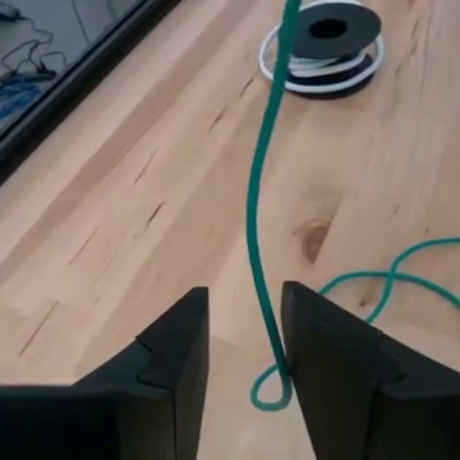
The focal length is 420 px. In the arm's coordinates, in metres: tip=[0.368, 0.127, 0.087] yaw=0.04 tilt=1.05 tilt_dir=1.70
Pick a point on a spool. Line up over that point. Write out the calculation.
Spool: at (334, 65)
Where the gripper would land: (263, 410)
Error right in the picture ≈ 0.065 m
Error up in the picture ≈ 0.205 m
Picture right, in the arm's axes = (cos(yaw), sin(yaw)) = (cos(0.04), sin(0.04)) = (0.999, 0.040)
Picture up, in the arm's axes = (-sin(yaw), cos(yaw)) = (-0.040, 0.999)
Move = error right * picture right + error up * picture up = 0.065 * (0.999, 0.040) + 0.205 * (-0.040, 0.999) = (0.057, 0.207) m
New position = tip + move = (0.368, 0.127) + (0.057, 0.207) = (0.425, 0.334) m
Distance to move = sqrt(0.057^2 + 0.207^2) = 0.215 m
Lined up to begin with (within 0.02 m)? 0.215 >= 0.02, so no
